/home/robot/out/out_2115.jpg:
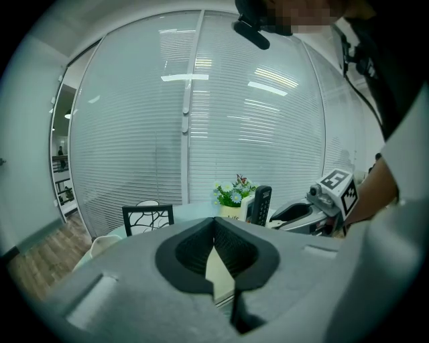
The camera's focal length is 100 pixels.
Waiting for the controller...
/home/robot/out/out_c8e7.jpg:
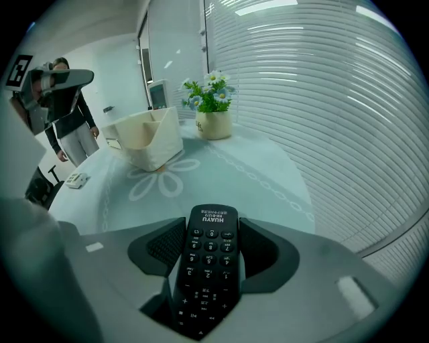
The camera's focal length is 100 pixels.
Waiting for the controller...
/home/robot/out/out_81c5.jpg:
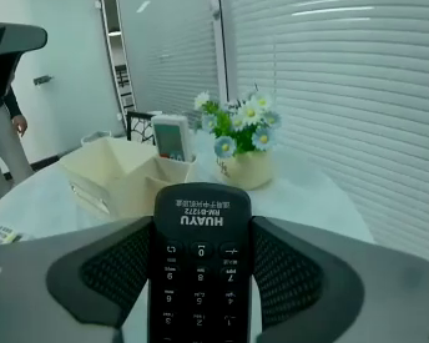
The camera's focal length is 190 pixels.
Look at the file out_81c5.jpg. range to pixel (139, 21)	81.7 centimetres
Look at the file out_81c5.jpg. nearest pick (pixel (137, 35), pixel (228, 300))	Pixel (228, 300)
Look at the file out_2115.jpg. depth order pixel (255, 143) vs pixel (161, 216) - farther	Pixel (255, 143)
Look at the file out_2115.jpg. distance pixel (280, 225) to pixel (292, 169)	61.6 centimetres
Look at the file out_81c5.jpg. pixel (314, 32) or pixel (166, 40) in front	Pixel (314, 32)
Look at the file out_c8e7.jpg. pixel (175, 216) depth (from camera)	11.8 centimetres
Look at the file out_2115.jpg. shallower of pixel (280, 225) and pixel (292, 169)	Pixel (280, 225)
